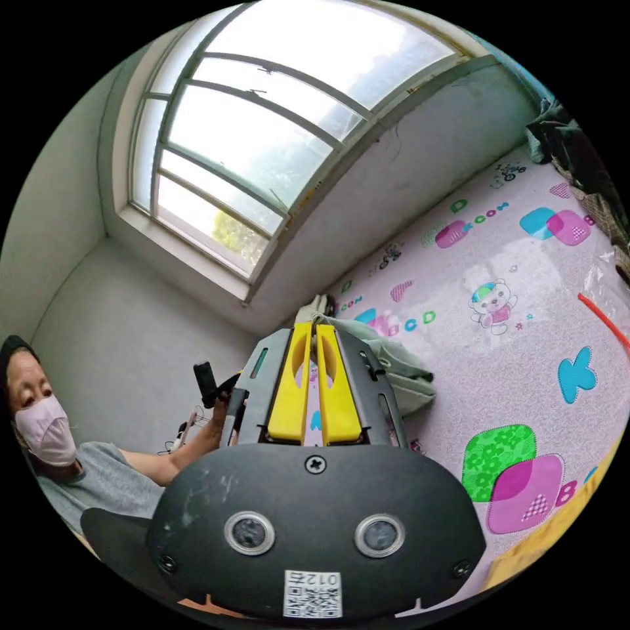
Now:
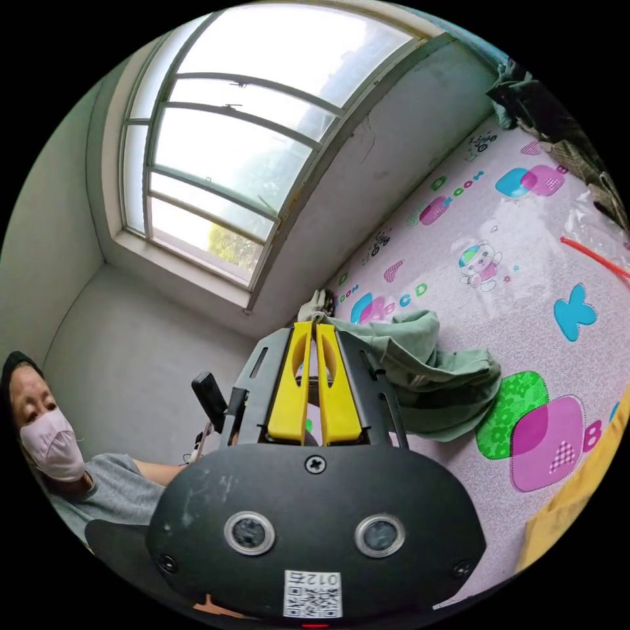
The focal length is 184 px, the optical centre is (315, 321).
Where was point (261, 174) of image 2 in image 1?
[276, 167]
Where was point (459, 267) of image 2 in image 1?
[471, 302]
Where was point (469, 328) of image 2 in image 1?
[472, 370]
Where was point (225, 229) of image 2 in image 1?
[232, 217]
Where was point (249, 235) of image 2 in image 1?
[255, 227]
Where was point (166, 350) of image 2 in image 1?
[158, 333]
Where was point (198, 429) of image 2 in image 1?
[183, 419]
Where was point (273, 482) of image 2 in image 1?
on the gripper
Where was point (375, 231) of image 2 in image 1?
[385, 242]
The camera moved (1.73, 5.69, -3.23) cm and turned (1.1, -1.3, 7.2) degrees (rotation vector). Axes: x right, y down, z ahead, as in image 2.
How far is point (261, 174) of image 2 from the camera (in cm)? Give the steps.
Match in image 1: (276, 167)
Lens distortion: too large to triangulate
Estimated depth ~ 104.5 cm
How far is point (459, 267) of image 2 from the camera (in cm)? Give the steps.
Match in image 1: (471, 302)
Lens distortion: too large to triangulate
Estimated depth ~ 43.1 cm
